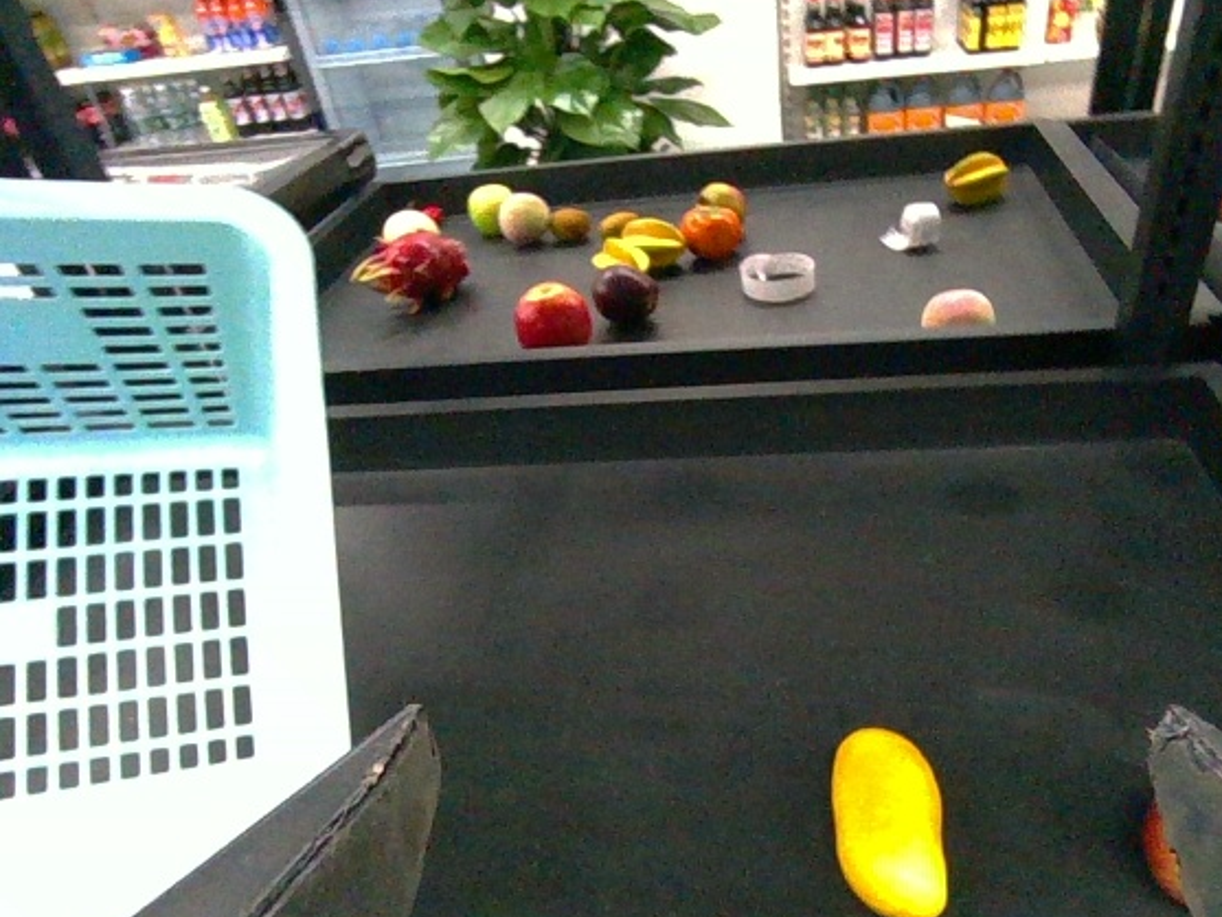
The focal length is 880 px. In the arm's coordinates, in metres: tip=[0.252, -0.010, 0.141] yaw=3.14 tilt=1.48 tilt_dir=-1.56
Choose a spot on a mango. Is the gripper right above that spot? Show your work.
Mango: pixel (889, 821)
Where the gripper would land: below the image
Error right in the image ≈ 0.060 m
Error up in the image ≈ 0.240 m
Image right, in the arm's axes = (cos(yaw), sin(yaw)) = (cos(3.14), sin(3.14)) = (-1.000, 0.002)
Image up, in the arm's axes = (-sin(yaw), cos(yaw)) = (-0.002, -1.000)
Move = error right · image right + error up · image up = 0.060 · (-1.000, 0.002) + 0.240 · (-0.002, -1.000) = (-0.060, -0.240) m
Target = tip + move = (0.252, -0.010) + (-0.060, -0.240) = (0.192, -0.250) m
Length of the move = √((-0.060)² + (-0.240)²) = 0.247 m
Lined up (within 0.02 m)? 0.247 ≥ 0.02, so no
